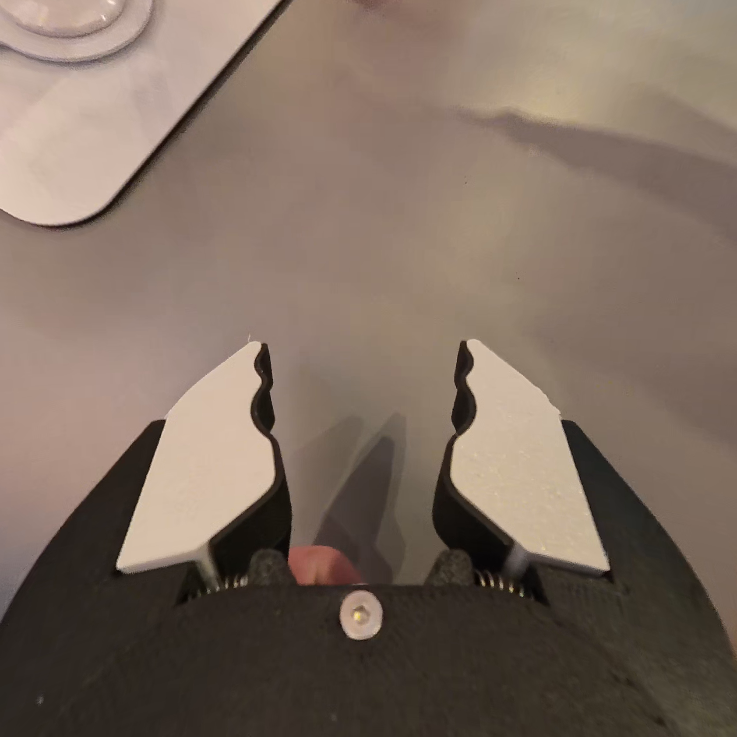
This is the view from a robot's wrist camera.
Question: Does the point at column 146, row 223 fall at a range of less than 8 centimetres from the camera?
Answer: No

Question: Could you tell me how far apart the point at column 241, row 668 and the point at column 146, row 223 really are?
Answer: About 19.3 centimetres

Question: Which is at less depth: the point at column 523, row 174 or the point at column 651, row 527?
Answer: The point at column 651, row 527

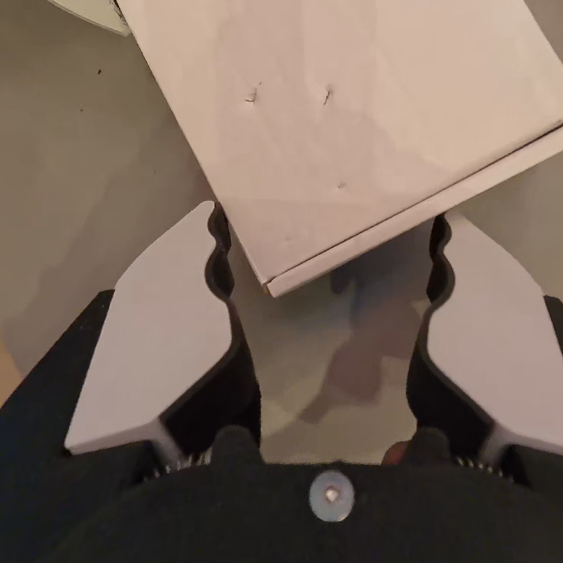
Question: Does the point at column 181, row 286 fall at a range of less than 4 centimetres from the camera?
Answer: No

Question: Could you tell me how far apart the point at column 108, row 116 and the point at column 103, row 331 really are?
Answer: About 16.1 centimetres

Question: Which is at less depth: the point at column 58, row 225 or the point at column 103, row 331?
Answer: The point at column 103, row 331

